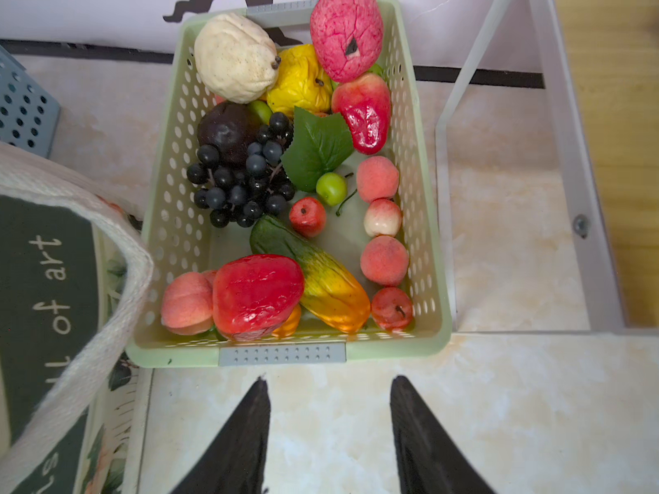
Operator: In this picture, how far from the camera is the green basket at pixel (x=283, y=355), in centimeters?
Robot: 17.3
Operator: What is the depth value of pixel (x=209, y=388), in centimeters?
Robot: 25.0
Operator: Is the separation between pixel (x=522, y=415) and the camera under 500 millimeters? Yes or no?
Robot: Yes
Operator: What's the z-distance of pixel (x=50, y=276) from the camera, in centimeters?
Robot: 17.1
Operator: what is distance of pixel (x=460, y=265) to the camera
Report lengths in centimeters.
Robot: 26.0
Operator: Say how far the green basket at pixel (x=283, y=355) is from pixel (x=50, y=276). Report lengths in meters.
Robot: 0.151
